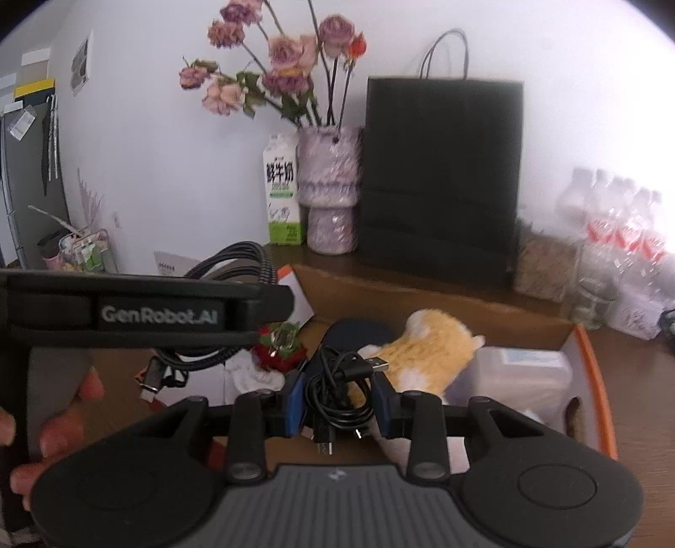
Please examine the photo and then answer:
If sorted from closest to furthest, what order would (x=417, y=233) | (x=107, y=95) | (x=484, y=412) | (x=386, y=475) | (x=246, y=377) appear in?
(x=386, y=475) < (x=484, y=412) < (x=246, y=377) < (x=417, y=233) < (x=107, y=95)

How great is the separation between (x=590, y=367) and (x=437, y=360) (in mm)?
142

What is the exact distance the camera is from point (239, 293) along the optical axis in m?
0.089

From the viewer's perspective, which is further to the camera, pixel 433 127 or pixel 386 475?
pixel 433 127

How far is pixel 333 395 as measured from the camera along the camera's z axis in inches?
5.31

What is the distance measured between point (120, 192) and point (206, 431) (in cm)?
155.1

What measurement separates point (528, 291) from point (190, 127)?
3.203ft

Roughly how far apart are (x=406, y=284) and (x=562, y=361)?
0.307m

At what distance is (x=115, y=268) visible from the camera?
4.818 feet

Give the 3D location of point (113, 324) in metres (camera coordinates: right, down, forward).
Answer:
(-0.060, 0.005, 0.067)

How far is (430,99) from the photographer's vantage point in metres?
0.389

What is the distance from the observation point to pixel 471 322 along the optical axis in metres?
0.299

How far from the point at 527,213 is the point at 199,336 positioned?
1.615 ft

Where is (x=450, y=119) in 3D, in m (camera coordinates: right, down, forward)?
(0.166, -0.275, 0.387)

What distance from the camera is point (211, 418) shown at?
0.084 m

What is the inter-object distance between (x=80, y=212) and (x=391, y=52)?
2.125 meters

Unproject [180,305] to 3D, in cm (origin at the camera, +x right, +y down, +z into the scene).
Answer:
(-4.4, 0.0, 8.0)

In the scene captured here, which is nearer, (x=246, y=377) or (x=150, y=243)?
(x=246, y=377)

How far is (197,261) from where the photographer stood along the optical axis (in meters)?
1.021

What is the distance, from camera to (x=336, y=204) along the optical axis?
539 mm

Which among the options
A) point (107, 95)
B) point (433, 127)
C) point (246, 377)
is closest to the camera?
point (246, 377)

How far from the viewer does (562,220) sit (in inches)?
16.09

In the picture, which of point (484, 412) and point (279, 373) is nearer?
point (484, 412)
